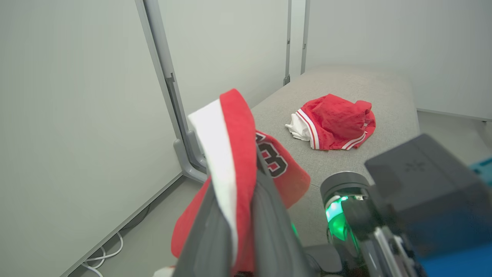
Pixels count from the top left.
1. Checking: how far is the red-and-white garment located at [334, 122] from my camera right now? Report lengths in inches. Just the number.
17.7
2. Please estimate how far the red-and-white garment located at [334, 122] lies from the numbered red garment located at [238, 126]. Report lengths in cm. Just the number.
42.7
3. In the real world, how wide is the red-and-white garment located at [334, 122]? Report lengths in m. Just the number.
0.143
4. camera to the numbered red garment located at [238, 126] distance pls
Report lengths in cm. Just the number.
8.1
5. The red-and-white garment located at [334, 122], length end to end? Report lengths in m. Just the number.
0.231
